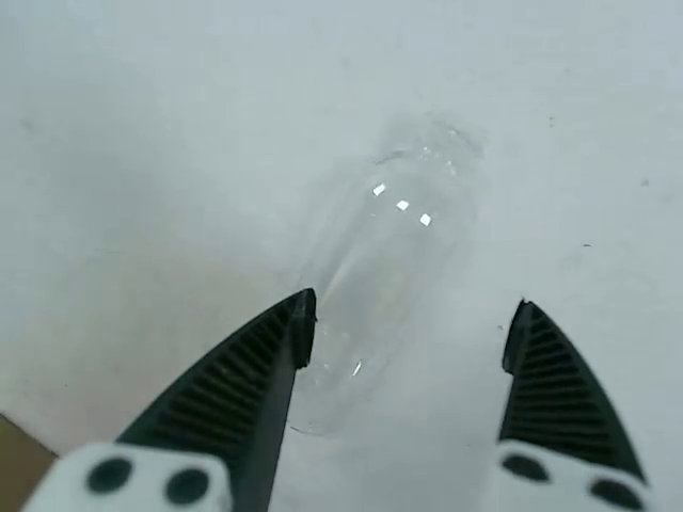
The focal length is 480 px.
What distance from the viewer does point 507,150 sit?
168mm

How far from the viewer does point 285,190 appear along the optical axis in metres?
0.184

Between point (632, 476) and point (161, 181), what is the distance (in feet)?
0.585

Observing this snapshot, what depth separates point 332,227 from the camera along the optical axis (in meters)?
0.185

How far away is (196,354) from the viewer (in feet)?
0.693

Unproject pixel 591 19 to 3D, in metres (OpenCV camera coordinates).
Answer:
(0.077, -0.076, 0.154)

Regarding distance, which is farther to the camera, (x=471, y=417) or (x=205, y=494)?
(x=471, y=417)

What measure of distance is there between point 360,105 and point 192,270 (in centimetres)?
9.6

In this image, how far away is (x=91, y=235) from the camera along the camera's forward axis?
0.669 ft

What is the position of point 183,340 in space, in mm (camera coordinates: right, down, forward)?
(-74, 37, 211)

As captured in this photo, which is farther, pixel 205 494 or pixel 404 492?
pixel 404 492

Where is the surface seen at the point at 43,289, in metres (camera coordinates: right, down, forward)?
(-0.138, 0.015, 0.216)

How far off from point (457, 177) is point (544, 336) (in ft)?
0.254

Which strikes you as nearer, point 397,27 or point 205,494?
point 205,494

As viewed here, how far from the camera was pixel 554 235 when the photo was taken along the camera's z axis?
0.174 metres

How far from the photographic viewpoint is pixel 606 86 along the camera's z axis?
6.23 inches

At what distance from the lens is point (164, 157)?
0.618 ft

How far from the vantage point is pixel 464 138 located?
0.169m

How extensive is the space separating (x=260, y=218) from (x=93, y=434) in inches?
5.60

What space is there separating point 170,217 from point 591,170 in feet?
0.521

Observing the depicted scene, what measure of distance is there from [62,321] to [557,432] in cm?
21.4
